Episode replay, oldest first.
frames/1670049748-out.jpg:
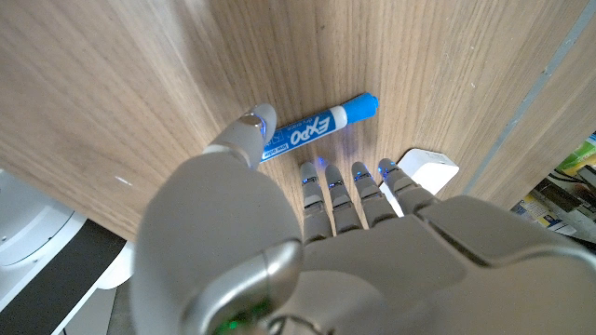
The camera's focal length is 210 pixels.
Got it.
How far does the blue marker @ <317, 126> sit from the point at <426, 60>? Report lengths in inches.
4.0
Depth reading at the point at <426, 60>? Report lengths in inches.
6.6
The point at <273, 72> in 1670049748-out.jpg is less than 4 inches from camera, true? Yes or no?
No
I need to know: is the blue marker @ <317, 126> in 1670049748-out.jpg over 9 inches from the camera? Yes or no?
No
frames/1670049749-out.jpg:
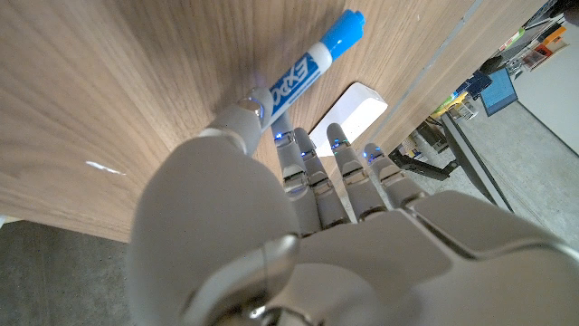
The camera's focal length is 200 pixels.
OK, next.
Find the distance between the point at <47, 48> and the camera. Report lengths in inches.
3.7
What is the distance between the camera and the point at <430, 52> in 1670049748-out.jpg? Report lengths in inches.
6.4
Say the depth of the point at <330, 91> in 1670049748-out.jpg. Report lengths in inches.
6.2
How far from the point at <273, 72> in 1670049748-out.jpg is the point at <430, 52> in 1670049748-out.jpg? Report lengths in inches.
5.0
